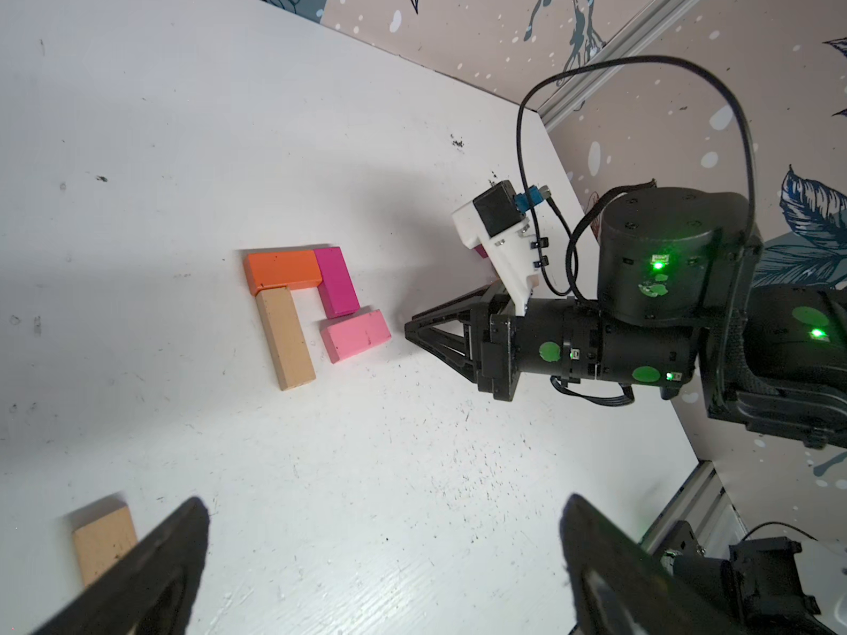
Which one is the hand closer to, the orange block near (290, 270) or the wood block near (294, 366)?
Answer: the wood block
How much do the fingers need to go left or right to get in line with the pink block near (350, 337)?
Answer: 1.1 inches to the left
how far ahead of the gripper tips is the pink block near (350, 337) along its axis
Answer: 8.1 inches
